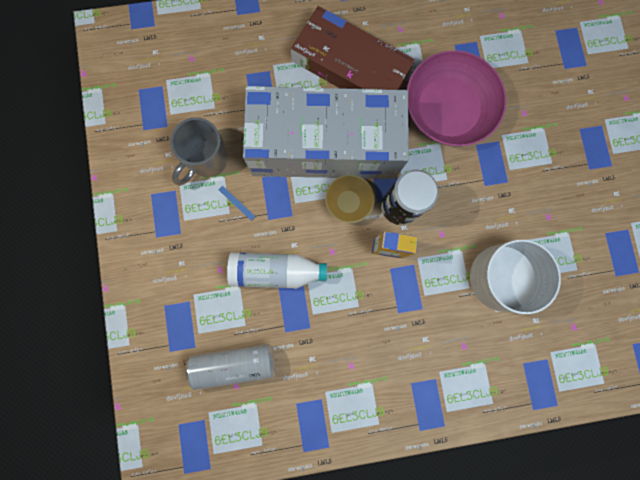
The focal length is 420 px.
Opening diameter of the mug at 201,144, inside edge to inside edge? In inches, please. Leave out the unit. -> 3
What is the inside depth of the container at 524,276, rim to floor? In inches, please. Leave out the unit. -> 3
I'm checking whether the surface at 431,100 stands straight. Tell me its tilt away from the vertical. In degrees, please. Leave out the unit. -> 90
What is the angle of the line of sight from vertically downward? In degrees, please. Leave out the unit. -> 7
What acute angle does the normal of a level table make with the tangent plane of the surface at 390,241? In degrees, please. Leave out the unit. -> 90
